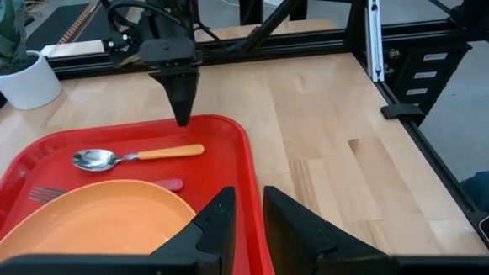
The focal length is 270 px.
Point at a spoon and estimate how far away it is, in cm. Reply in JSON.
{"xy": [92, 160], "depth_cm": 40.6}
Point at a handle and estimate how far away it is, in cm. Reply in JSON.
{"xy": [193, 150], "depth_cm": 40.2}
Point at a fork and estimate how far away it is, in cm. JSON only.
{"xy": [43, 194], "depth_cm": 37.9}
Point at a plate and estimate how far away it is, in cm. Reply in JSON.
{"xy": [116, 217], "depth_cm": 33.4}
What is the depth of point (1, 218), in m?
0.353
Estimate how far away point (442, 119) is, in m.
1.471
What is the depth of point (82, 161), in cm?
40.5
